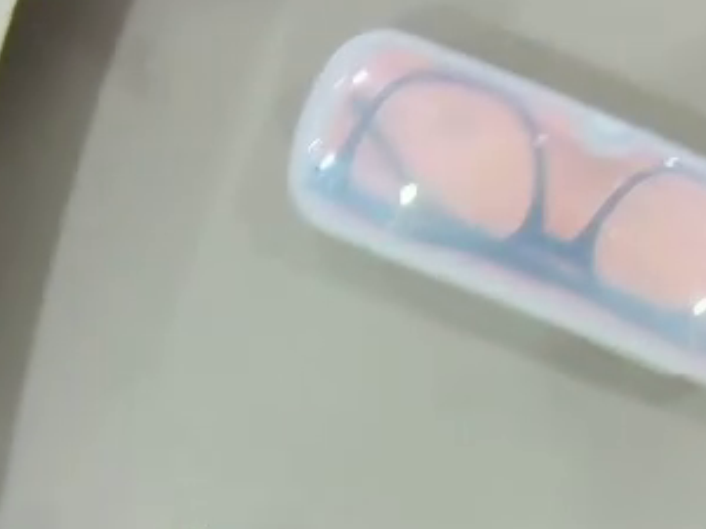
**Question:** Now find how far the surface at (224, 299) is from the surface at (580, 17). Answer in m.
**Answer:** approximately 0.145 meters

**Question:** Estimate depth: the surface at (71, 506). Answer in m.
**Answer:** approximately 0.307 meters

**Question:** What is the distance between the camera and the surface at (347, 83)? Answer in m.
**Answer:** approximately 0.259 meters

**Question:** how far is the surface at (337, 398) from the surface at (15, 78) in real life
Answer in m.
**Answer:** approximately 0.160 meters

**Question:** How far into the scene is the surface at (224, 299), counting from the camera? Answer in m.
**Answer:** approximately 0.282 meters

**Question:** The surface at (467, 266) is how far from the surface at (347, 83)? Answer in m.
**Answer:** approximately 0.068 meters

